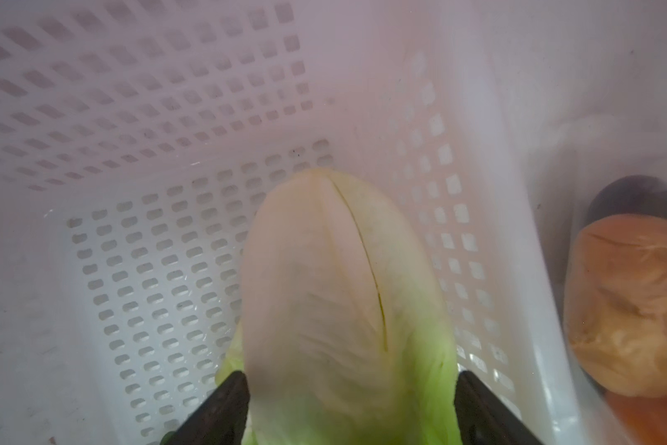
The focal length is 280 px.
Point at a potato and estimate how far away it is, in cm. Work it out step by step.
Position in the image: (640, 305)
Endpoints: (632, 396), (655, 217)
Apparent span = sqrt((655 - 632)^2 + (396 - 217)^2) = 180 px
Real span ≈ 8.4 cm
Depth = focal length * real span / apparent span = 280 * 8.4 / 180 = 13.1 cm
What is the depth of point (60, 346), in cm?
17.4
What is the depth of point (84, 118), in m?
0.127
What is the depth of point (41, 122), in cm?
12.3
